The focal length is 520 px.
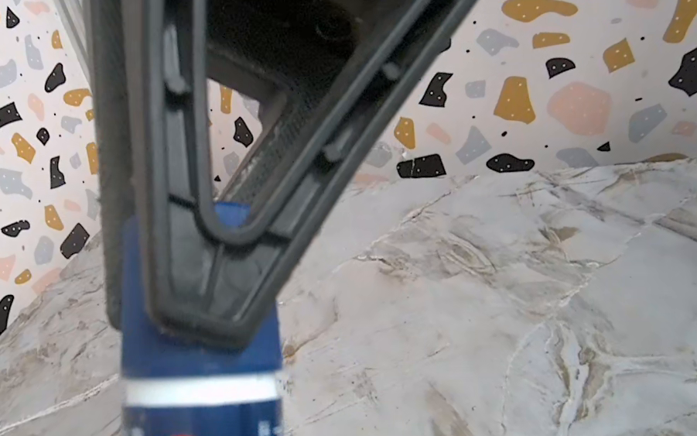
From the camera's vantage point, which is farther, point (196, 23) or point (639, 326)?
point (639, 326)

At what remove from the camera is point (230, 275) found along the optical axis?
7.2 cm

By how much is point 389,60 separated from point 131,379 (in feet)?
0.20

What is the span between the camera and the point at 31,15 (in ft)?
2.06

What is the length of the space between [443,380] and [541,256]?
15.5 cm

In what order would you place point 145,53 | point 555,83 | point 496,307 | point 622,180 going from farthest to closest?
1. point 555,83
2. point 622,180
3. point 496,307
4. point 145,53

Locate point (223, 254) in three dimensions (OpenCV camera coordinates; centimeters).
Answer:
(-1.8, 0.5, 7.2)

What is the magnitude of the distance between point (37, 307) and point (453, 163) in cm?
55.3

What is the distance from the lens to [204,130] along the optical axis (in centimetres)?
7.2

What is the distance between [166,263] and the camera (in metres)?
0.07

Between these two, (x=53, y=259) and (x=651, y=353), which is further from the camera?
(x=53, y=259)

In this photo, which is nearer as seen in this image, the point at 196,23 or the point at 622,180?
the point at 196,23

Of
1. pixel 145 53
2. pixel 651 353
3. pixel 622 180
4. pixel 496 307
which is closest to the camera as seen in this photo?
pixel 145 53

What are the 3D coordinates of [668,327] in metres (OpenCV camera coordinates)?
(0.209, 0.071, 0.424)

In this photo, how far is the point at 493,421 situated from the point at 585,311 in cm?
12.1

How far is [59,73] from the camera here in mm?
673

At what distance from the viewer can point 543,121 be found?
66.5 centimetres

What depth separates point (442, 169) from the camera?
28.38 inches

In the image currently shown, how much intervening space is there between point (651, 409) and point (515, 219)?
21.0 centimetres

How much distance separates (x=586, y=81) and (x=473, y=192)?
0.16 m

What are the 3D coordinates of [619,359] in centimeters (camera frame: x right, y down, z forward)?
(17.3, 9.0, 40.7)

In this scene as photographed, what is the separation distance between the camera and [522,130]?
0.68m

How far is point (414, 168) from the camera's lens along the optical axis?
72.8 centimetres
